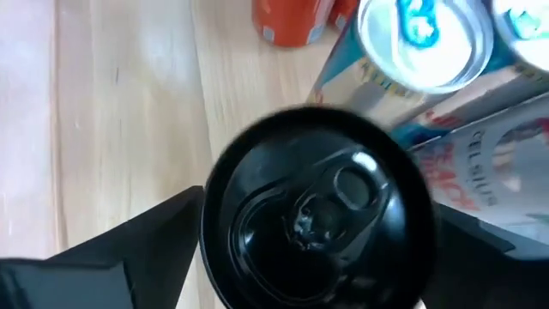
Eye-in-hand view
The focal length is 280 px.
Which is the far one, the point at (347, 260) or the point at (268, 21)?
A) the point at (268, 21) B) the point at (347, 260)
A)
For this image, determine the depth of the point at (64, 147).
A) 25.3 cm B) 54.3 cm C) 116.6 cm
A)
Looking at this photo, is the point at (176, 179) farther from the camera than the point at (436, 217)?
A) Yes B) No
A)
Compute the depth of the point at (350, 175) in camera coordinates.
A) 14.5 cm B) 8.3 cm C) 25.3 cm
B)
